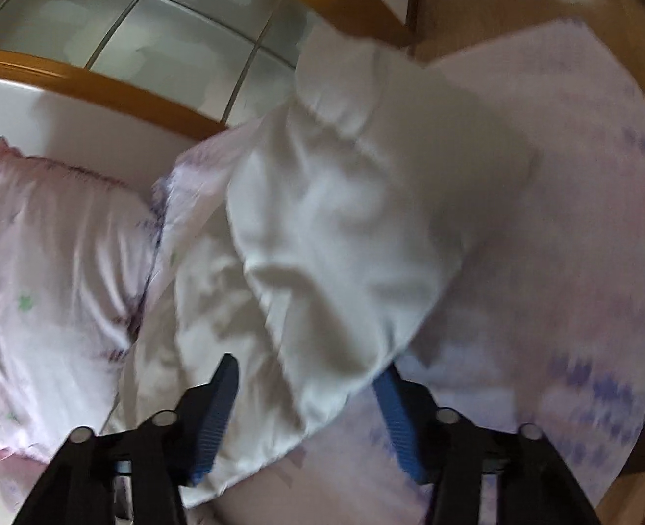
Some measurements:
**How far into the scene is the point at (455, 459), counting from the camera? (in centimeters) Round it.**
5 cm

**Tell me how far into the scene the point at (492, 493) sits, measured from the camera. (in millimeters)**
62 mm

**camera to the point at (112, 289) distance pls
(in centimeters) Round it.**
34 cm

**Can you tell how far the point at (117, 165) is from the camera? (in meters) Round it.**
0.42 m

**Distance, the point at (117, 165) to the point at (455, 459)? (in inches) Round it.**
23 in

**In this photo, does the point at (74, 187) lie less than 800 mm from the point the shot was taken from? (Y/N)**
Y

